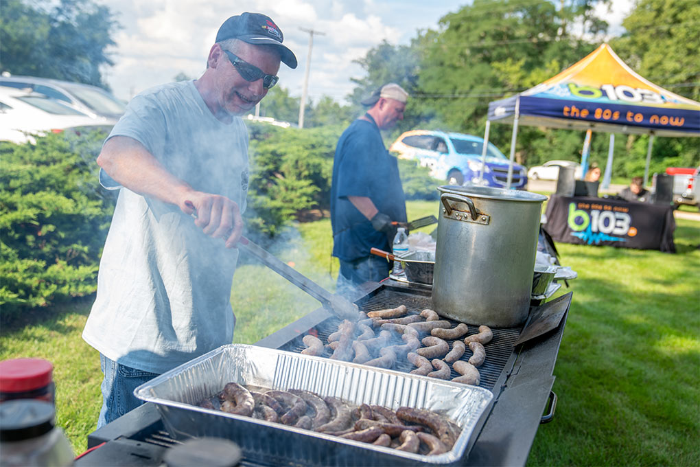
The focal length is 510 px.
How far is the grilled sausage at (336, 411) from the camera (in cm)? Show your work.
Opposite edges: (333, 397), (333, 433)
Actual span ≈ 9.9 cm
Span in pixels = 433 - 397 = 36 px
Distance = focal length · actual span / span in pixels = 510 · 9.9 / 36 = 140.2 cm
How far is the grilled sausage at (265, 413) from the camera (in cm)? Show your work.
Opposite edges: (252, 414), (278, 420)
Actual span ≈ 7.2 cm
Span in pixels = √((278 - 252)² + (420 - 414)²) = 27 px
Distance = focal length · actual span / span in pixels = 510 · 7.2 / 27 = 136.0 cm
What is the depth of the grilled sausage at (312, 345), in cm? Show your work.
Opposite edges: (302, 350), (323, 350)
Actual span ≈ 8.0 cm
Span in pixels = 323 - 302 = 21 px
Distance = focal length · actual span / span in pixels = 510 · 8.0 / 21 = 194.3 cm
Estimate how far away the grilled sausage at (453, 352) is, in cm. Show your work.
Opposite edges: (462, 341), (448, 363)
Actual span ≈ 10.0 cm
Span in pixels = √((462 - 448)² + (363 - 341)²) = 26 px
Distance = focal length · actual span / span in pixels = 510 · 10.0 / 26 = 196.2 cm
